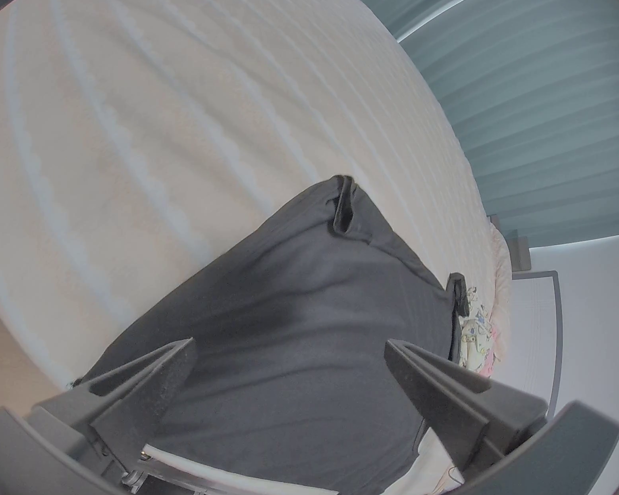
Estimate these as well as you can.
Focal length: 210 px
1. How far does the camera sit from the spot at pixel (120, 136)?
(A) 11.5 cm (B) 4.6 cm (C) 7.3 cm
(A) 11.5 cm
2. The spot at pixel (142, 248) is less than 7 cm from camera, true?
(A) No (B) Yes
(A) No
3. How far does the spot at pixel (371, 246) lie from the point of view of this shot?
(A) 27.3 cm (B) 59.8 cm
(A) 27.3 cm
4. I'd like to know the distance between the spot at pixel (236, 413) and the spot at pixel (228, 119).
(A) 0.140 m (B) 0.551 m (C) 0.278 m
(C) 0.278 m
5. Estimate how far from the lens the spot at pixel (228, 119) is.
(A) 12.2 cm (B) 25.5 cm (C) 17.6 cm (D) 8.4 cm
(C) 17.6 cm
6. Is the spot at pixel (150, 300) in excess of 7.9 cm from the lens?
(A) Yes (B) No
(A) Yes
